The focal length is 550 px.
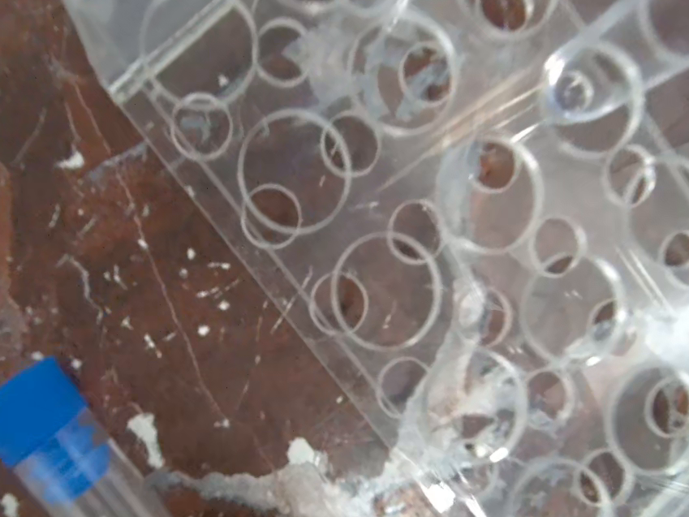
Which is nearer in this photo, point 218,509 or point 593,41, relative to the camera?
point 218,509

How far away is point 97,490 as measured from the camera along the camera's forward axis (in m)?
0.09

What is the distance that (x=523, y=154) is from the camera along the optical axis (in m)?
0.12

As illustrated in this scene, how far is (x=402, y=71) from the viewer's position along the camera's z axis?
11.2cm

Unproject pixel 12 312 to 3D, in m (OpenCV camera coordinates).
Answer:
(-0.060, 0.009, 0.091)

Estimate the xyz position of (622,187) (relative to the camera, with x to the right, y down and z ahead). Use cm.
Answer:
(5.3, -1.2, 12.2)

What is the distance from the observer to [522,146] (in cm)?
11.7

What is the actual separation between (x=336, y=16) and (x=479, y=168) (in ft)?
0.12

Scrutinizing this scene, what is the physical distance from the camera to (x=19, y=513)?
0.09m

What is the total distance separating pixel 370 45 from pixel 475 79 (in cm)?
2.1

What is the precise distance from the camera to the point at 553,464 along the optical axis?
11.2 centimetres

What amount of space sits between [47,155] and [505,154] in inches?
3.40

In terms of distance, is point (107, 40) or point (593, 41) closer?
point (107, 40)

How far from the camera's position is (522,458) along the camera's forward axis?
11.1 cm

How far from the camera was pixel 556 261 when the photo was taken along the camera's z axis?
116 millimetres

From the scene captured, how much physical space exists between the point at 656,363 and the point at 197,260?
93 millimetres
